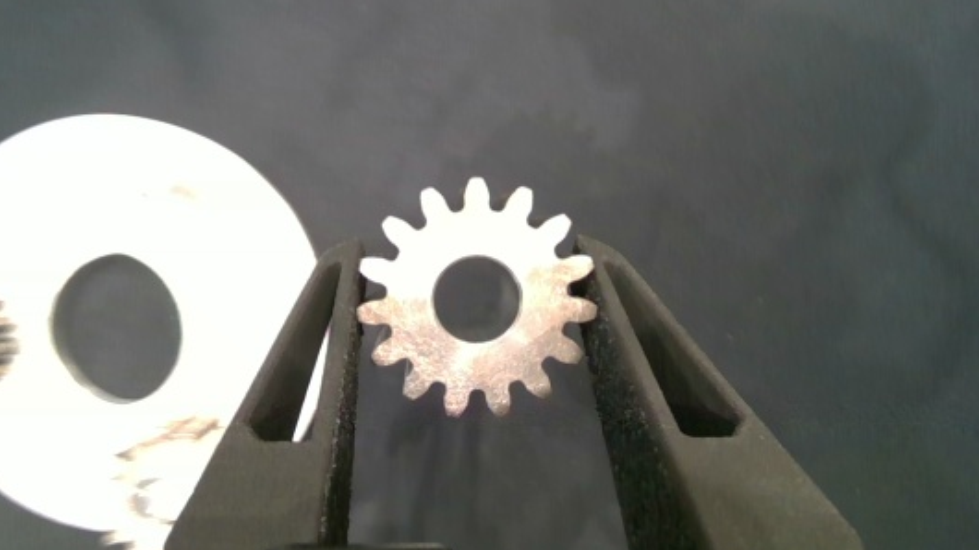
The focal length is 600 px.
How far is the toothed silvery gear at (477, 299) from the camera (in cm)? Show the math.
Physical size ≈ 3.6 cm
Opposite edges: (477, 178), (477, 388)
Size in the image = 388 − 178 = 210 px
Depth = focal length × physical size ÷ size in the image = 600 × 3.6 ÷ 210 = 10.3 cm
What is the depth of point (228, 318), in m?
0.196
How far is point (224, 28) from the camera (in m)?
0.195
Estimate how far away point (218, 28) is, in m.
0.195
